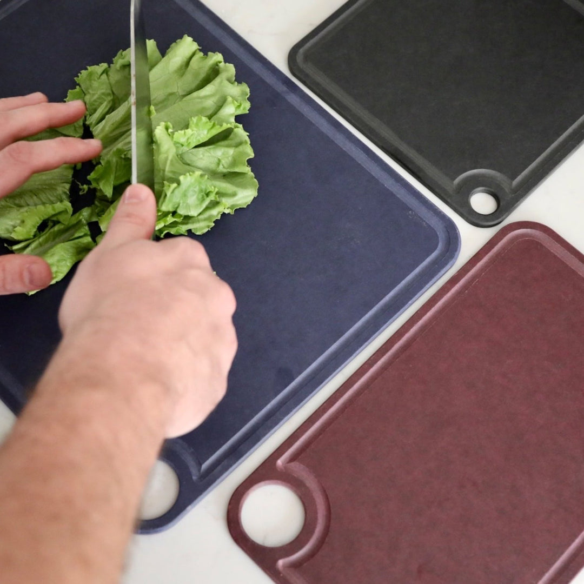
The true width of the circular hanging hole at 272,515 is 3.5 cm.
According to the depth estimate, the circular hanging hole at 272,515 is 61.9 cm from the camera.
